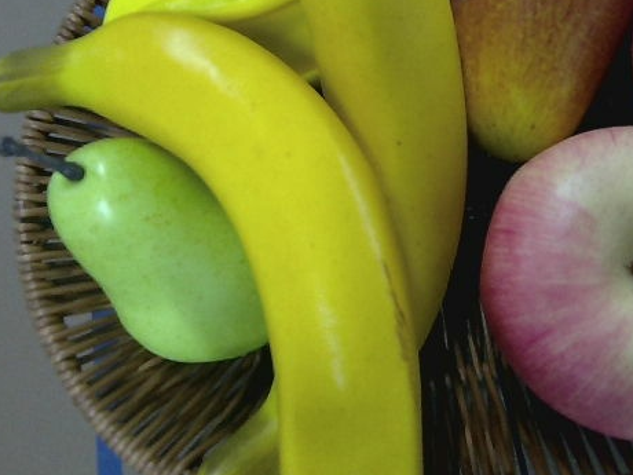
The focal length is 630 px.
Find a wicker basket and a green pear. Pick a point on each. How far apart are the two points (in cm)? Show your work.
Wicker basket: pixel (158, 410), depth ≈ 20.7 cm
Green pear: pixel (141, 222), depth ≈ 16.9 cm
Difference in the image plane ≈ 6.6 cm
Depth difference = 20.7 - 16.9 = 3.8 cm
Total distance = sqrt(difference in the image plane^2 + depth difference^2) = sqrt(6.6^2 + 3.8^2) = 7.6 cm
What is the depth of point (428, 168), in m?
0.175
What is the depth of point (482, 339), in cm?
22.6
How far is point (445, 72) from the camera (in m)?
0.173
